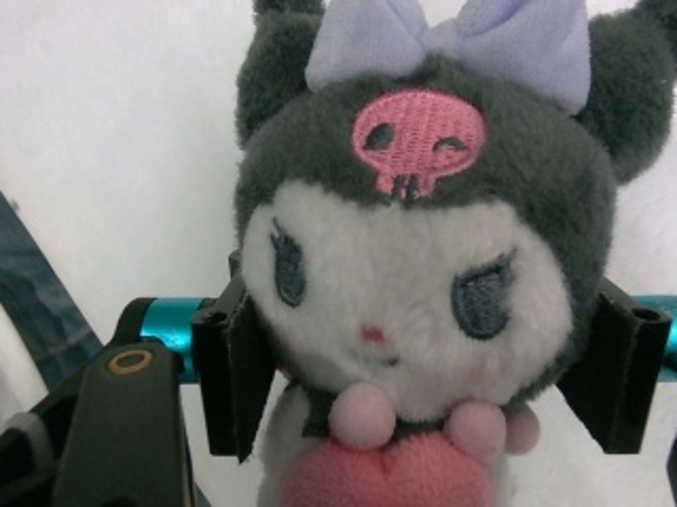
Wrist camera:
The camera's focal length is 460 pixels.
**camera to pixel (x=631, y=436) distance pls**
7.6 cm

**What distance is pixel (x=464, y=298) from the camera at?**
6.6 cm

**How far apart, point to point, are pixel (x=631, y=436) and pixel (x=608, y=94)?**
5.8 cm

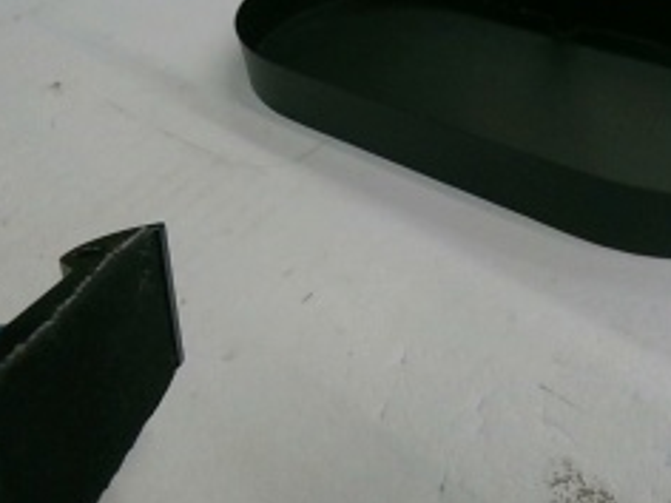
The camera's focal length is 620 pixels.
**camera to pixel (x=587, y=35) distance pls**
31.4 cm

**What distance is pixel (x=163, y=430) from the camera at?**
18.9 cm

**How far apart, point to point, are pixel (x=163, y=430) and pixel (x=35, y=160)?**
17.1 cm

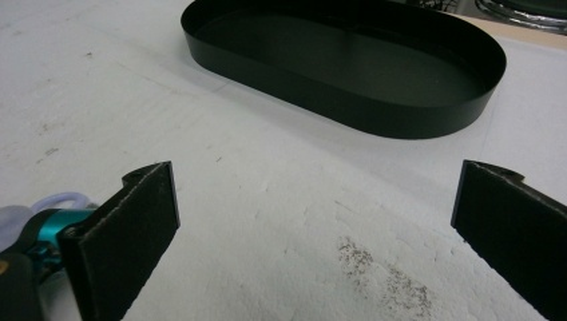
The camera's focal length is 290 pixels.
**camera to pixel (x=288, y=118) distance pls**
22.2 cm

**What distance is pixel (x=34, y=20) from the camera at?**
37.0 cm

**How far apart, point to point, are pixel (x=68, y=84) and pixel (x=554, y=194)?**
38.2 cm

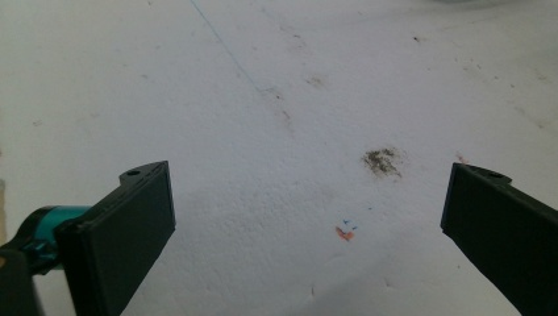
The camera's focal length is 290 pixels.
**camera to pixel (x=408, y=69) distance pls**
22.8 cm

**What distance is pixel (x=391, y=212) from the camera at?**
14.8 cm

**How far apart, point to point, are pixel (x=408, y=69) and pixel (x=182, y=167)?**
19.1 cm

